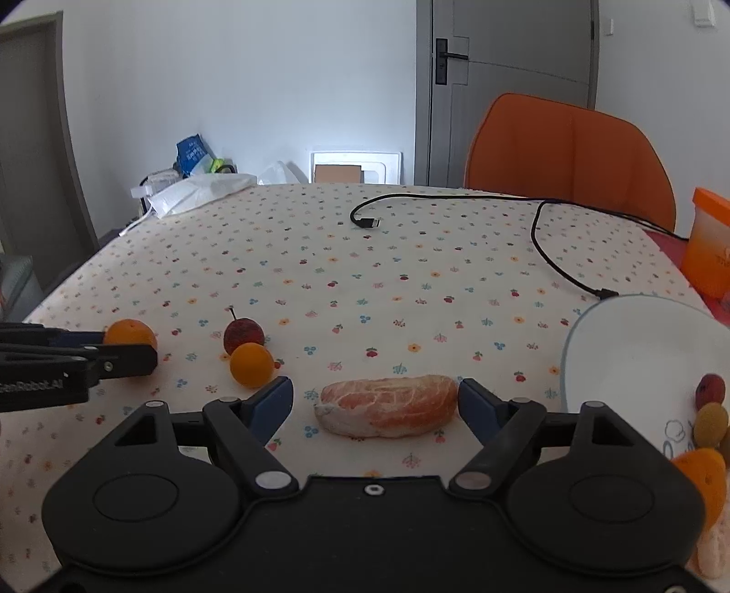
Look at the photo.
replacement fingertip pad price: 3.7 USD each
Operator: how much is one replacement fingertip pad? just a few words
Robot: 3.7 USD each
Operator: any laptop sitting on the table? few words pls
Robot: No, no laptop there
Operator: I'd like the distance from the camera to the spot at pixel [342, 208]. Answer in centimeters.
Robot: 39.5 cm
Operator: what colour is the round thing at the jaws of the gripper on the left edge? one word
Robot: Orange
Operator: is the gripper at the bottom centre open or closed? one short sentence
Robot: It's open, with its two fingers well apart.
